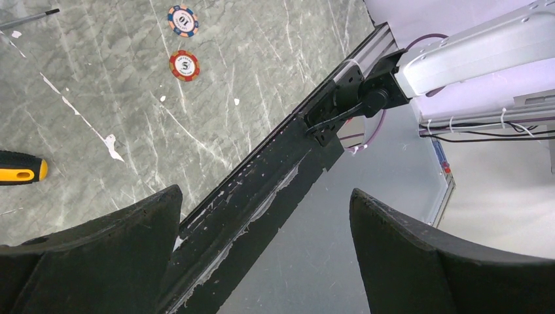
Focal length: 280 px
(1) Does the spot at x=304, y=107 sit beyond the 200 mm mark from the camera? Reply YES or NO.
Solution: YES
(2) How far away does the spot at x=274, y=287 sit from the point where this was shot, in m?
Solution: 0.446 m
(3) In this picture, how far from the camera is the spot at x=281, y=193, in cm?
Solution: 45.9 cm
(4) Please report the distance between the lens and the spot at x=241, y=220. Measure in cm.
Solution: 41.4 cm
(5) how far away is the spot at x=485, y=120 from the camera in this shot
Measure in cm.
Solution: 66.5 cm
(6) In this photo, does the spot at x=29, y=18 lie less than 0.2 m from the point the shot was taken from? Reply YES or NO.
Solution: NO
